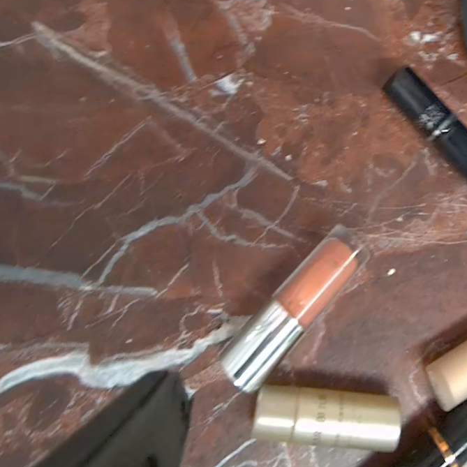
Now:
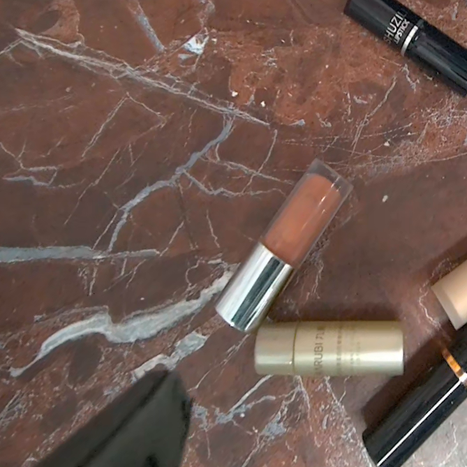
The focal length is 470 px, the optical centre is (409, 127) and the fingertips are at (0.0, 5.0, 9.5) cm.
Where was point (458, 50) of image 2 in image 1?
out of view
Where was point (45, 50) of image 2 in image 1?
[62, 52]
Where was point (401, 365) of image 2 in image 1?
[396, 441]
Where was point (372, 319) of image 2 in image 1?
[367, 391]
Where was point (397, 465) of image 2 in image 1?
out of view
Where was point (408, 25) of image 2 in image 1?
[441, 116]
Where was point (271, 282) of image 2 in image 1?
[281, 342]
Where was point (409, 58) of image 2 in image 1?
[432, 144]
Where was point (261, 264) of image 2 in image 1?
[272, 323]
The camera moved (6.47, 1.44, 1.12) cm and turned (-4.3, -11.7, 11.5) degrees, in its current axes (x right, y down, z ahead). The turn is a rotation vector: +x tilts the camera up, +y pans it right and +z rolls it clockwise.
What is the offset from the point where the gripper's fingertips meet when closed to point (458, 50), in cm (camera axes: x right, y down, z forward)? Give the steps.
Match in image 1: out of view, so can't triangulate
Estimated depth ≈ 23.2 cm
Right of the camera ≈ 2.4 cm
Down from the camera ≈ -3.6 cm
From the fingertips = (right, down, depth) − fingertips = (2.4, -3.6, 23.2) − (0.0, 5.0, 9.5) = (2.4, -8.6, 13.7) cm
Is that point where the fingertips would close? no
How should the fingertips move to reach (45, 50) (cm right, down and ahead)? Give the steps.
Match in image 1: (62, 52)
Lens distortion: small
Corrected for the turn = (62, 52) rotated by (4.3, 11.7, -11.5) degrees = (180, 81)
Disparity in x = 180 − 45 = 135 px
Pixels from centre = 180 − 409 = -229 px
Depth = (focal length × move right − pixels from centre × move ahead) / disparity = (470 × 6.47 − (-229) × 1.12) / 135 = (3040.9 − (-256.48)) / 135 = 3297.38 / 135 = 24.4 cm
Right of the camera ≈ -19.0 cm
Down from the camera ≈ -3.8 cm
From the fingertips = (right, down, depth) − fingertips = (-19.0, -3.8, 24.4) − (0.0, 5.0, 9.5) = (-19.0, -8.8, 14.9) cm
Is that point where the fingertips would close? no
